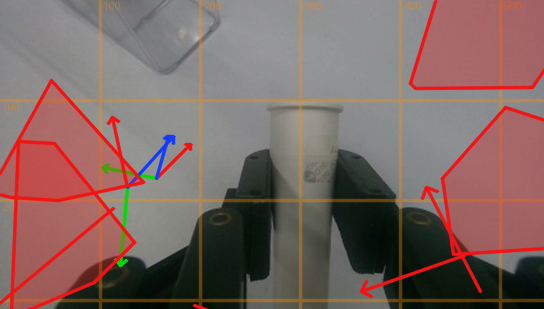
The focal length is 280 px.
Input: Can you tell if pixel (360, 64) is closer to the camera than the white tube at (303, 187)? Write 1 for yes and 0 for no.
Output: 0
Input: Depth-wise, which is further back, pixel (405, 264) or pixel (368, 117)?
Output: That would be pixel (368, 117).
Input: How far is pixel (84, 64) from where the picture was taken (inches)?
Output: Its depth is about 7.2in.
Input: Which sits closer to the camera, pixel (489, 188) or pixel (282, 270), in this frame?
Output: Pixel (282, 270), I think.
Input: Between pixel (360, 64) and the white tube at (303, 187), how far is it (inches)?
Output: I'd say 5.5in.
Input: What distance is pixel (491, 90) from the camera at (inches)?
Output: 7.7in or so.
